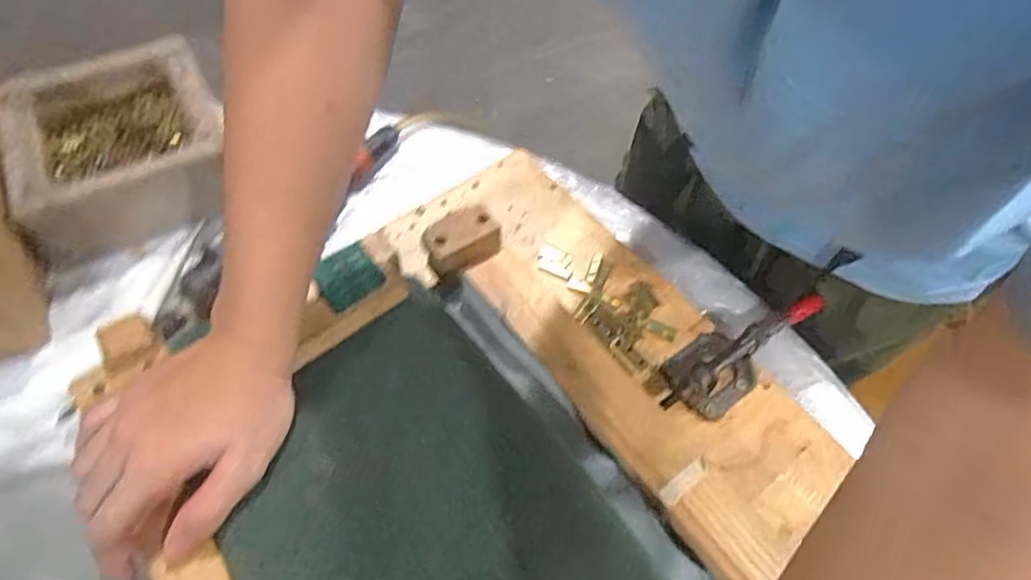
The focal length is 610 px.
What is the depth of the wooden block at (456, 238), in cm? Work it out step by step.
Endpoints: (427, 257), (501, 225)
Physical span ~ 6.5 cm
Span in pixels = sqrt((501 - 427)**2 + (257 - 225)**2) = 81 px
Distance = focal length * physical span / span in pixels = 610 * 6.5 / 81 = 49.0 cm
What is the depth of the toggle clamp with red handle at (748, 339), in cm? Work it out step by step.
Endpoints: (665, 408), (860, 255)
Physical span ~ 19.9 cm
Span in pixels = sqrt((860 - 665)**2 + (408 - 255)**2) = 248 px
Distance = focal length * physical span / span in pixels = 610 * 19.9 / 248 = 48.9 cm
